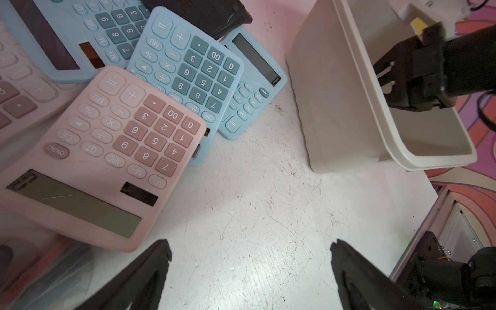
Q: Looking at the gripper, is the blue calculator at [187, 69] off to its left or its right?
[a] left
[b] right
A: a
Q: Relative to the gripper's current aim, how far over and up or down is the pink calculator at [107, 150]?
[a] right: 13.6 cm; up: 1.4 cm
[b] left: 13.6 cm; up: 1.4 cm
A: b
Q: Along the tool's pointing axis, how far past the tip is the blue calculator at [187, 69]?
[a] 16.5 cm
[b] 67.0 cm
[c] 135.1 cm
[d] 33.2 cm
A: a
